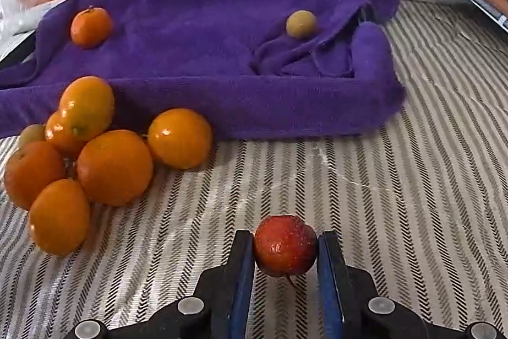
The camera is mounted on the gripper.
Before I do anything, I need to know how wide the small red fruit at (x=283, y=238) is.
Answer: Roughly 2.0 centimetres.
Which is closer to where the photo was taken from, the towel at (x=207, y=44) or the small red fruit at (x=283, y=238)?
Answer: The small red fruit.
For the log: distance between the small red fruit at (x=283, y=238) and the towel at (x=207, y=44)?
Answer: Roughly 19.1 centimetres.
